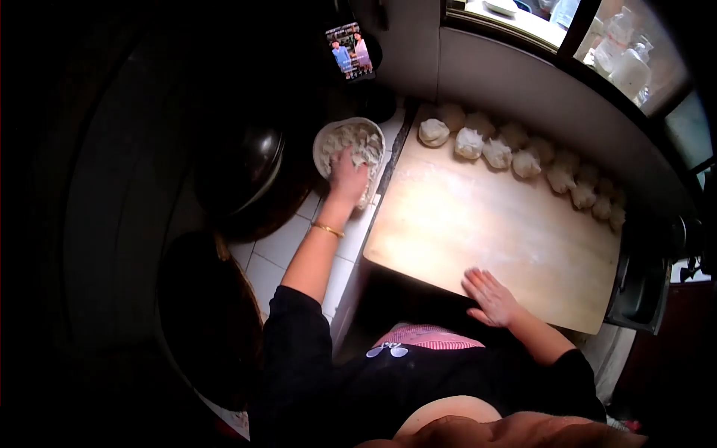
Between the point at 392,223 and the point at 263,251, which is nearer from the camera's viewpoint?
the point at 392,223

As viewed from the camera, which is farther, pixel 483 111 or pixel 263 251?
pixel 263 251

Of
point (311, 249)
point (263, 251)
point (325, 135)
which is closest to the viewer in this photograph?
point (311, 249)

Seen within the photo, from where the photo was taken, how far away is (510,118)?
1.631 ft

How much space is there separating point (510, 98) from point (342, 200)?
0.58 meters

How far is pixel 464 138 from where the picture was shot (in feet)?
1.64

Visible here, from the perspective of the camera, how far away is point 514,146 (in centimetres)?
49.6

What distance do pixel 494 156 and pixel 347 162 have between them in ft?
1.20

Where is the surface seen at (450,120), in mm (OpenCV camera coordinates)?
(214, -275, 549)

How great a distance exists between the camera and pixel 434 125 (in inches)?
20.65

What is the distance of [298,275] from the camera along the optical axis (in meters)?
0.34

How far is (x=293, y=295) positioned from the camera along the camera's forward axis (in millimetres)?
333

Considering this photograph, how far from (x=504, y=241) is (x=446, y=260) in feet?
0.51

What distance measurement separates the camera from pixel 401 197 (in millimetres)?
557

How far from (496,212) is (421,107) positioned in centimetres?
36.1

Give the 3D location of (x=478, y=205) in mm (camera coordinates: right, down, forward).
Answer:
(264, -43, 521)

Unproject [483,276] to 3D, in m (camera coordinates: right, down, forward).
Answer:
(0.261, 0.123, 0.478)

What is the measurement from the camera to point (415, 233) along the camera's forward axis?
1.750 feet

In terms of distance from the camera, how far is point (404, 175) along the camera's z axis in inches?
22.42

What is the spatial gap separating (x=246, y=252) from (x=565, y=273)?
0.93 meters

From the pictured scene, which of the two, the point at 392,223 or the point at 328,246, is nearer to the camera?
the point at 328,246

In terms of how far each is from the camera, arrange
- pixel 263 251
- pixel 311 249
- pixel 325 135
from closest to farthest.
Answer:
1. pixel 311 249
2. pixel 325 135
3. pixel 263 251

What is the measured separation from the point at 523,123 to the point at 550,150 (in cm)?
10.7
